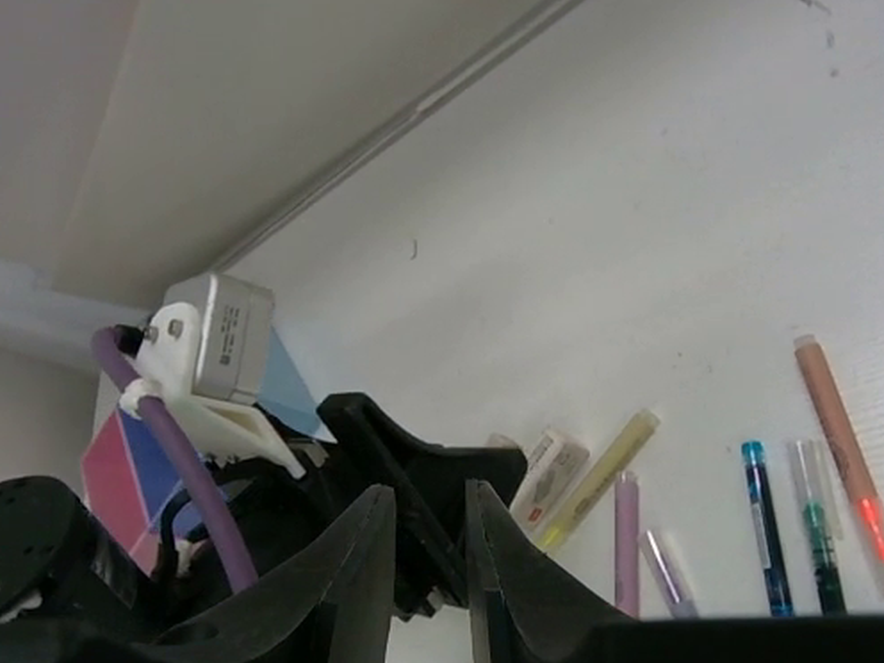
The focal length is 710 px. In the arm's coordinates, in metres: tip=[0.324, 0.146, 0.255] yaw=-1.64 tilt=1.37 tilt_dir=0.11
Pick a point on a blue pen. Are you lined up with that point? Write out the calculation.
Blue pen: at (765, 526)
Where the gripper would land if lowered vertically: (785, 611)
Offset right in the image ≈ 0.000 m
Offset up in the image ≈ 0.037 m
Image right, in the arm's axes = (cos(yaw), sin(yaw)) = (cos(-1.64), sin(-1.64)) = (-0.069, -0.998)
Image up, in the arm's axes = (-sin(yaw), cos(yaw)) = (0.998, -0.069)
Move = offset right × image right + offset up × image up = 0.000 × (-0.069, -0.998) + 0.037 × (0.998, -0.069) = (0.037, -0.003) m
Goal = tip + move = (0.324, 0.146) + (0.037, -0.003) = (0.361, 0.143) m
Length of the move = √(0.037² + (-0.003)²) = 0.037 m
Lined up (within 0.02 m)? 0.037 ≥ 0.02, so no
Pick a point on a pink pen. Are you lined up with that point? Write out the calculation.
Pink pen: at (626, 517)
Where the gripper would land if lowered vertically: (785, 611)
Offset right in the image ≈ -0.067 m
Offset up in the image ≈ 0.054 m
Image right, in the arm's axes = (cos(yaw), sin(yaw)) = (cos(-1.64), sin(-1.64)) = (-0.069, -0.998)
Image up, in the arm's axes = (-sin(yaw), cos(yaw)) = (0.998, -0.069)
Move = offset right × image right + offset up × image up = -0.067 × (-0.069, -0.998) + 0.054 × (0.998, -0.069) = (0.059, 0.063) m
Goal = tip + move = (0.324, 0.146) + (0.059, 0.063) = (0.383, 0.209) m
Length of the move = √(0.059² + 0.063²) = 0.086 m
Lined up (within 0.02 m)? 0.086 ≥ 0.02, so no
